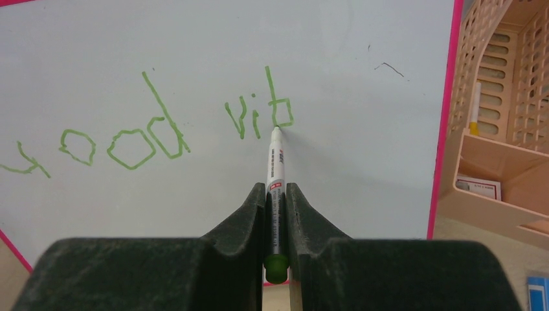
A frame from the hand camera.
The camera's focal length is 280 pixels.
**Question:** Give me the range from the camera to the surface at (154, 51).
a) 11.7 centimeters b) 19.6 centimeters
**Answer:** b

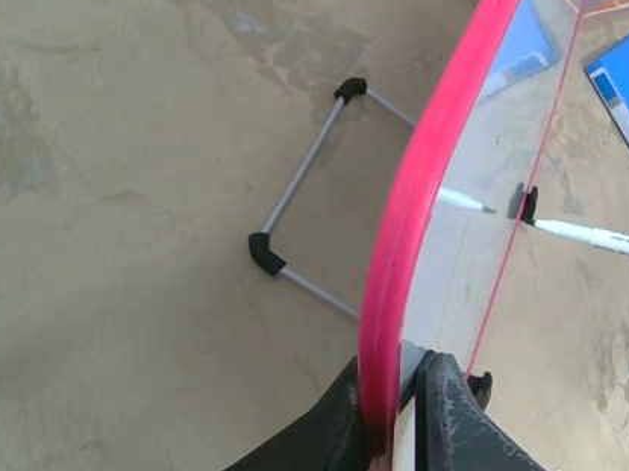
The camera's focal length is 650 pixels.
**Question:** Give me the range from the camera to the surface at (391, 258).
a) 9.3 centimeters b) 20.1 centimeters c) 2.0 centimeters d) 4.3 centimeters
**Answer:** a

